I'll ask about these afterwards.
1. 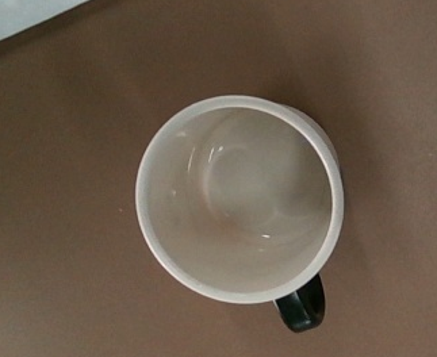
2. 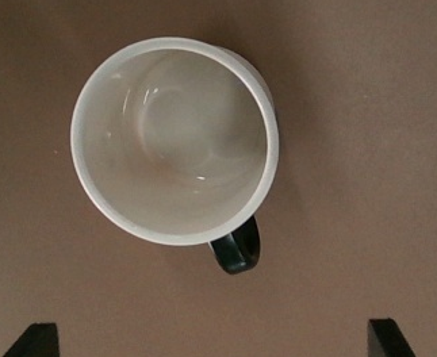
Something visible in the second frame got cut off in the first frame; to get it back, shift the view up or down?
down
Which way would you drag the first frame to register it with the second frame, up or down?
up
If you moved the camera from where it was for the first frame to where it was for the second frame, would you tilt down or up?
down
